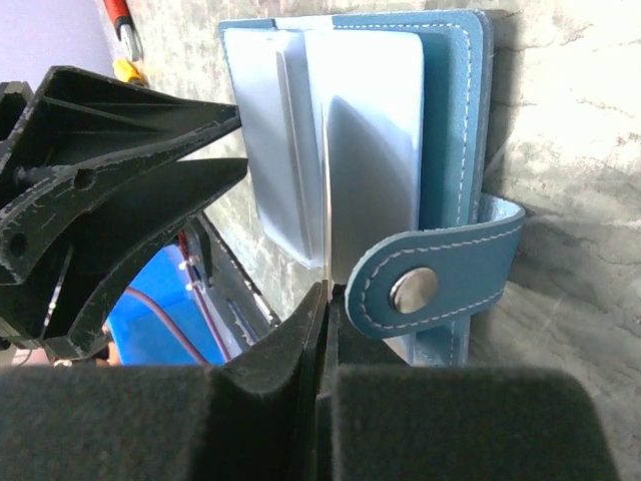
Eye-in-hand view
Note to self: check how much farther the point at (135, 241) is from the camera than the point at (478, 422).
approx. 17.4 cm
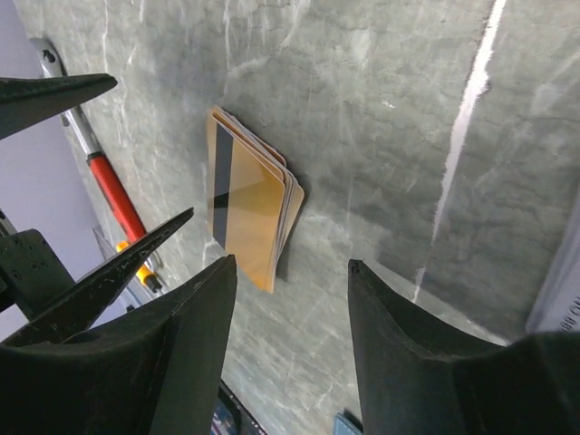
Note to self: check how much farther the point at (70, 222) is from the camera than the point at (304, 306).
approx. 40.2 cm
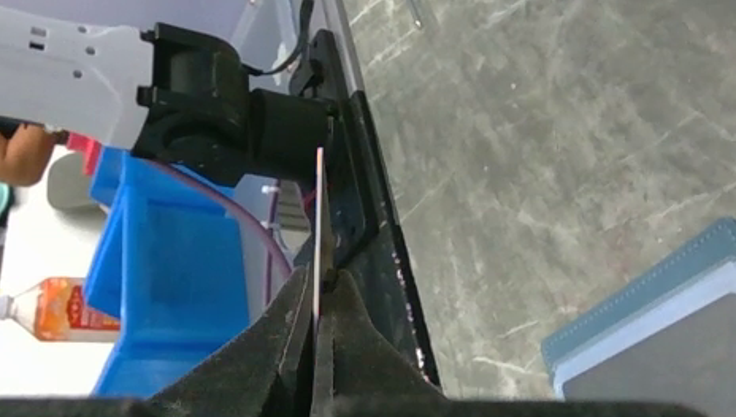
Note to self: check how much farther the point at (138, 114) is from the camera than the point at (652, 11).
approx. 13.0 cm
